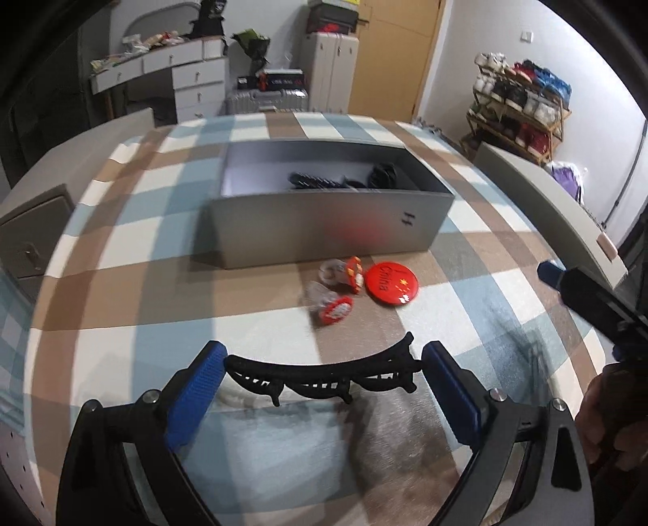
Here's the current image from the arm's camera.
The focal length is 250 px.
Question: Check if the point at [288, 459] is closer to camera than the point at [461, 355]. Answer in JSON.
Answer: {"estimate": true}

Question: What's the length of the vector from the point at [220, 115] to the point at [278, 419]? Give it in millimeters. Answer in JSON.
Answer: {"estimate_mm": 1739}

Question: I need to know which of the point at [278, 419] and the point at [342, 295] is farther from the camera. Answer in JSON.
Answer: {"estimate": "point at [342, 295]"}

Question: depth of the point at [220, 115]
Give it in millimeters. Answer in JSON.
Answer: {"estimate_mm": 1271}

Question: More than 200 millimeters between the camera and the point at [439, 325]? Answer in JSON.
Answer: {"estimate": false}

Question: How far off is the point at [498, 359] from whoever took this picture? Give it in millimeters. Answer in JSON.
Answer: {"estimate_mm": 157}

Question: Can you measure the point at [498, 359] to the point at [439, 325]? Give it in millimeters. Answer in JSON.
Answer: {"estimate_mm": 63}

